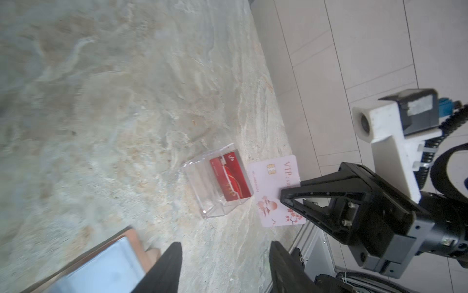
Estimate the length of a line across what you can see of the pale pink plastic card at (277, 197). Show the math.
Physical size ≈ 8.4 cm
Endpoints: (270, 159), (283, 225)
Apparent size = sqrt((283 - 270)^2 + (225 - 159)^2) = 67 px
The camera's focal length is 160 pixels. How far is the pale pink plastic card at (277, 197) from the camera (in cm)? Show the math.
Distance = focal length * physical size / apparent size = 160 * 8.4 / 67 = 20.1 cm
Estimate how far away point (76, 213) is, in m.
0.194
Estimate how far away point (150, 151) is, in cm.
25.9
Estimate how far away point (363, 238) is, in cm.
15.8
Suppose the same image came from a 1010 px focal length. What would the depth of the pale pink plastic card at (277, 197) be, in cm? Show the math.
Distance = focal length * physical size / apparent size = 1010 * 8.4 / 67 = 126.6 cm
